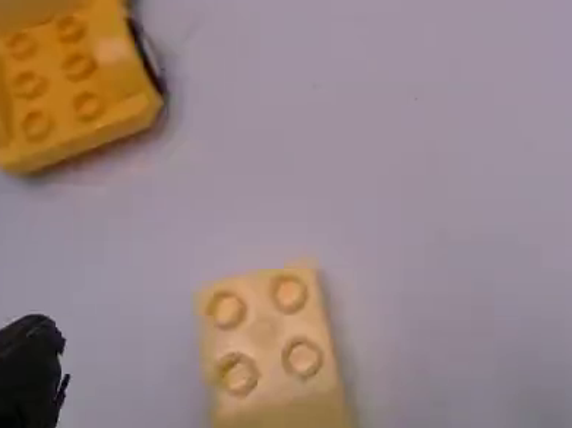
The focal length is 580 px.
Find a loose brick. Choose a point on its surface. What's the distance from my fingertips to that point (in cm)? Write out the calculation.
Where the fingertips would meet: at (336, 345), depth ≈ 9.5 cm
Loose brick: at (280, 374), depth ≈ 13.9 cm
Ahead = object depth - fingertip depth = 13.9 - 9.5 = 4.4 cm
Right of the fingertips ≈ -1.3 cm
Down from the fingertips ≈ 2.3 cm
Straight-line distance = sqrt(ahead^2 + right^2 + down^2) = sqrt(4.4^2 + (-1.3)^2 + 2.3^2) = 5.1 cm
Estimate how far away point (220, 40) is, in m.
0.21
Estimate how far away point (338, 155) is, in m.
0.19
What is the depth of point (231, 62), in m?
0.20
